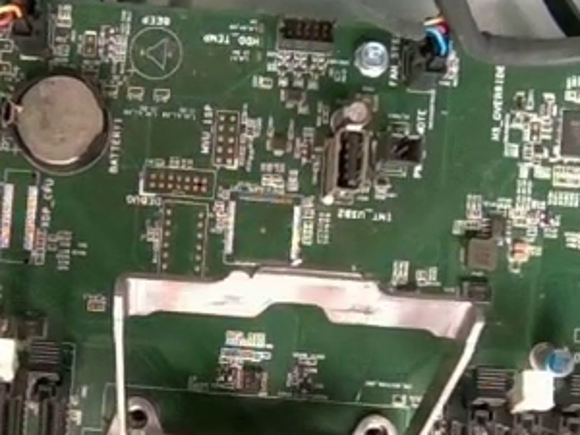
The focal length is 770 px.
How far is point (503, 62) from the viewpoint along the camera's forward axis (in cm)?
18.1

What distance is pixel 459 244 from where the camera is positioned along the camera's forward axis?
0.18 metres

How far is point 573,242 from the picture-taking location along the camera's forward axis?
189 mm

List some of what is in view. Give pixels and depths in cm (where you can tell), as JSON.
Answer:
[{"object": "cover", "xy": [298, 298]}, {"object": "green board", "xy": [155, 118], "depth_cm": 18.0}]

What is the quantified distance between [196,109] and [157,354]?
2.27 inches

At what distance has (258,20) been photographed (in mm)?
186

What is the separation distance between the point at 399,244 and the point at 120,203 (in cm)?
6.5

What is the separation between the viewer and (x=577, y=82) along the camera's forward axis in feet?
0.64

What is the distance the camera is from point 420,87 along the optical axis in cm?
18.8

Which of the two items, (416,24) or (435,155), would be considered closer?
(416,24)

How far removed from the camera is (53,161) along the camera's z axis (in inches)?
6.69

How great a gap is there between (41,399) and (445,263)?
0.319ft

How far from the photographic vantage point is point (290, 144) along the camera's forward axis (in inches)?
7.21

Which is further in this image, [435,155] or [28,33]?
[435,155]

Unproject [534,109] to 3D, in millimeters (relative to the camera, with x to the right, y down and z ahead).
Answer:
(56, -25, 192)

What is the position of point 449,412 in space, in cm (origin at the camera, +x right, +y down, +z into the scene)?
(3.7, 4.5, 17.8)

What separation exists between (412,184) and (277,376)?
2.15 inches
